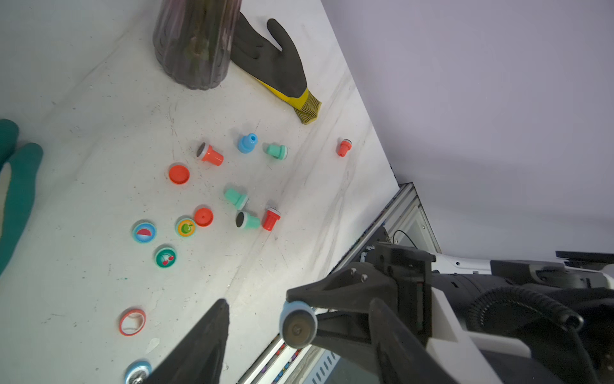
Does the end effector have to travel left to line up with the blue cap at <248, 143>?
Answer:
yes
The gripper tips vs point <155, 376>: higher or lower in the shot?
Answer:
higher
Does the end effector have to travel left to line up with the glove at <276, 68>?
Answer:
yes
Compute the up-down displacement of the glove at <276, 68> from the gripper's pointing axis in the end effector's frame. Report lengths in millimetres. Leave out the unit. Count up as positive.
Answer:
95
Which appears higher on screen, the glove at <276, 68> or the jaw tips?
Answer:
the glove at <276, 68>
